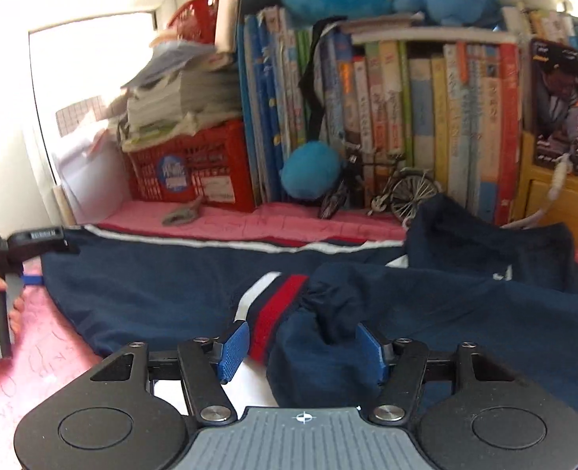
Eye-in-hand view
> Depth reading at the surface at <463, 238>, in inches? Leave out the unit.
9.8
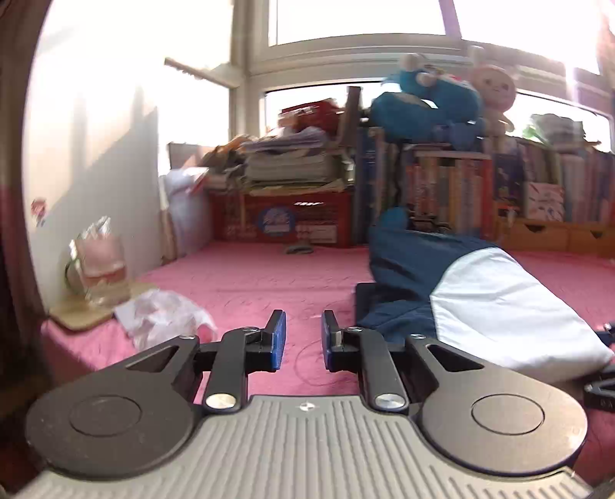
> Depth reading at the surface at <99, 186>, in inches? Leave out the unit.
15.8
